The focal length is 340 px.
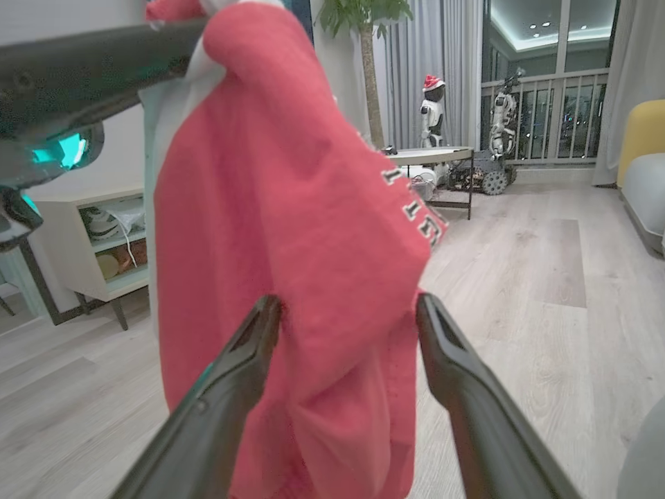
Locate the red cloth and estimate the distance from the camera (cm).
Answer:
(298, 229), 13.1 cm

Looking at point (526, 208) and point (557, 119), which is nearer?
point (526, 208)

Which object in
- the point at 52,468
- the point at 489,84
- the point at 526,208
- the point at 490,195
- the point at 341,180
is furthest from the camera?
the point at 489,84

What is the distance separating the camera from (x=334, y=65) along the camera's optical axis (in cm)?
268.8

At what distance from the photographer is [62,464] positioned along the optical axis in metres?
0.782

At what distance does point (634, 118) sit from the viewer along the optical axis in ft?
7.136

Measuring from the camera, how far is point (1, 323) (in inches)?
62.37

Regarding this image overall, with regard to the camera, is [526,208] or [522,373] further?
[526,208]

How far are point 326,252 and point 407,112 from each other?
11.996ft

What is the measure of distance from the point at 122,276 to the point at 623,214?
2.729 m

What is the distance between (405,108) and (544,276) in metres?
2.546

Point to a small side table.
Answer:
(428, 156)

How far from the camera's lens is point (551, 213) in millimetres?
2239

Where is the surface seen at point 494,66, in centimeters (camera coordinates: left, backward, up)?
(-161.3, -335.2, 181.7)

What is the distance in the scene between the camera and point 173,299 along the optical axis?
6.52 inches

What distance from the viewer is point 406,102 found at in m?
3.411

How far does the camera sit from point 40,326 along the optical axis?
1.512 m

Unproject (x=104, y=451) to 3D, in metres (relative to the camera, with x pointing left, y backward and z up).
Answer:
(0.521, -0.795, -0.462)

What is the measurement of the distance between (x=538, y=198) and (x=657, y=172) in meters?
1.046
